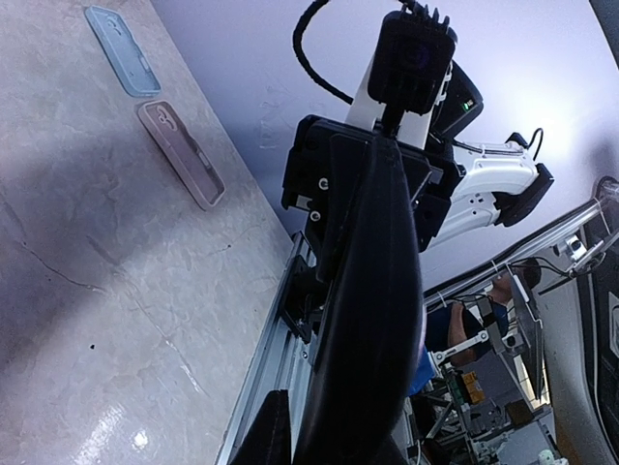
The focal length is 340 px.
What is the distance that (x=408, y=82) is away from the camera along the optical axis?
0.152m

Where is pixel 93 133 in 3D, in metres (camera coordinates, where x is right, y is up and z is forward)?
(-0.196, 0.090, 0.256)

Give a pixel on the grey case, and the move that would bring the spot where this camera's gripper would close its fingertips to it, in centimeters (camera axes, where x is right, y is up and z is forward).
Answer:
(181, 153), offset (-16.1, 14.9, 30.2)

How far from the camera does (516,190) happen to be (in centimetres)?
42.6

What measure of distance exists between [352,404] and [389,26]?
0.484ft

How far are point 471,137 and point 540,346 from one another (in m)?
0.472

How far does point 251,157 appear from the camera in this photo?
68.9 centimetres

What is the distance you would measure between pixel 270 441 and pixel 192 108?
53.5 cm

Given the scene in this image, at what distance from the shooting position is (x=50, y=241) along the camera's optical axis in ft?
0.574

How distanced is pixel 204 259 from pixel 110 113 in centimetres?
18.2

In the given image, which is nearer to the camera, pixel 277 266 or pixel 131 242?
pixel 131 242

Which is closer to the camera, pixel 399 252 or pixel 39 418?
pixel 399 252

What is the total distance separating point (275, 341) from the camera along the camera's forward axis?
0.393 meters

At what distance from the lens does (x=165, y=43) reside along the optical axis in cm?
51.5

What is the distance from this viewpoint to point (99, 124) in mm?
268

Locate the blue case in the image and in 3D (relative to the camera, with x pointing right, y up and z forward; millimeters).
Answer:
(121, 37), at (-244, 252, 343)

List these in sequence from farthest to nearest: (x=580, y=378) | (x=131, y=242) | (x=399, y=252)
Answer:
(x=580, y=378) → (x=131, y=242) → (x=399, y=252)

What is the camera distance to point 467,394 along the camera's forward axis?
3.360 meters

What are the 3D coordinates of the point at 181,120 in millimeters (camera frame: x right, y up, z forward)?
(-184, 160, 447)
